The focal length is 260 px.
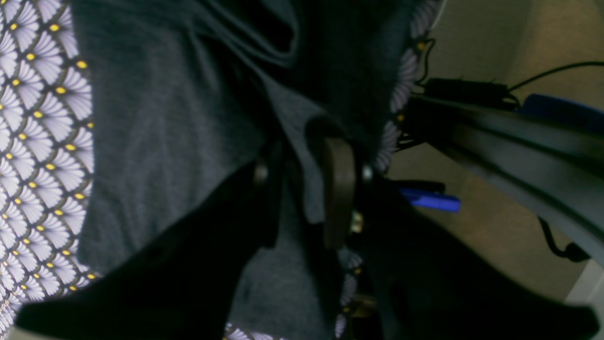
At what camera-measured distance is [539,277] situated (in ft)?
3.316

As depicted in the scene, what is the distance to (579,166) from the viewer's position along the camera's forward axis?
15.9cm

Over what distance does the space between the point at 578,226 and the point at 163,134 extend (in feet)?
0.840

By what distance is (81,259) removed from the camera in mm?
201

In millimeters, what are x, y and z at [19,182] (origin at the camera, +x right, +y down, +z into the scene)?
(-227, 10, 207)

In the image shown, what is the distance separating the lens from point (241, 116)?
0.427 ft

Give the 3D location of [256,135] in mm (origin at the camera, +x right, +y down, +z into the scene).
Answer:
(-23, -17, 130)

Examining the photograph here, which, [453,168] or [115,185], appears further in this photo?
[453,168]

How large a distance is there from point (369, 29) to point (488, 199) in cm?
104.6

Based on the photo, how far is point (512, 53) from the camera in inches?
31.21

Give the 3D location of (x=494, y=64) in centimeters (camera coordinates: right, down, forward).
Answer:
(61.0, -33.6, 80.6)

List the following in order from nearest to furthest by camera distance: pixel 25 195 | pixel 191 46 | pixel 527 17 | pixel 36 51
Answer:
pixel 191 46 → pixel 36 51 → pixel 25 195 → pixel 527 17

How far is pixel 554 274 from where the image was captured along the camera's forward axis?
99.4 centimetres

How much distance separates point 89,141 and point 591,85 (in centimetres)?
124.5

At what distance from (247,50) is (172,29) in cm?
4.3

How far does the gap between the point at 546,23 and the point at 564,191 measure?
93.5 cm

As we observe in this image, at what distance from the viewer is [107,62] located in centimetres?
14.6

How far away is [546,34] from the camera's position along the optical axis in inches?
30.16

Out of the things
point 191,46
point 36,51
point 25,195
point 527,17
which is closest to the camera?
point 191,46

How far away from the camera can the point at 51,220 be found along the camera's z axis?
0.694 feet

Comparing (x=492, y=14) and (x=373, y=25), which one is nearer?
(x=373, y=25)

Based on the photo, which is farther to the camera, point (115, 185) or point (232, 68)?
point (115, 185)

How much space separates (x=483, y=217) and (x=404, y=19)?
1072 mm
